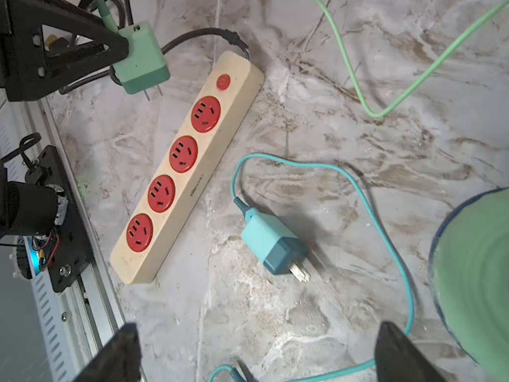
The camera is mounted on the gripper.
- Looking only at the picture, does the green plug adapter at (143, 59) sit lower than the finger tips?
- No.
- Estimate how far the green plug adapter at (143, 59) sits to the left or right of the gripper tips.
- Approximately 9.9 cm left.
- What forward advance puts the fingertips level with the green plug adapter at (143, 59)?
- Around 22.0 cm forward.
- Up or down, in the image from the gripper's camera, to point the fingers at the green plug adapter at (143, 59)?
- Up, as the camera sees it.
